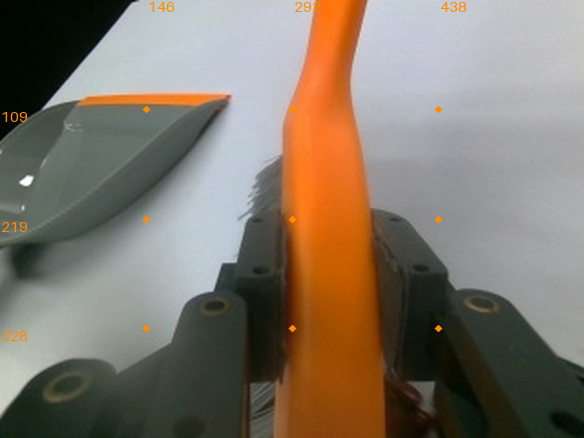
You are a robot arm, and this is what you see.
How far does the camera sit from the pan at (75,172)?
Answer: around 0.285 m
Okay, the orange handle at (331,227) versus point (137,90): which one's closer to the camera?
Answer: the orange handle at (331,227)
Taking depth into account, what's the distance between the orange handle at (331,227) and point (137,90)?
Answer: around 0.292 m
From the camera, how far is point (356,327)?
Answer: around 0.079 m
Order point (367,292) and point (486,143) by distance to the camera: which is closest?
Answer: point (367,292)
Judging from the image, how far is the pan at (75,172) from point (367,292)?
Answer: around 0.270 m
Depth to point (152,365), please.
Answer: around 0.065 m
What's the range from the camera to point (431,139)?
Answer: around 0.169 m
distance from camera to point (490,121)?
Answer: around 0.161 m
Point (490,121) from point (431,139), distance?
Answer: around 0.023 m
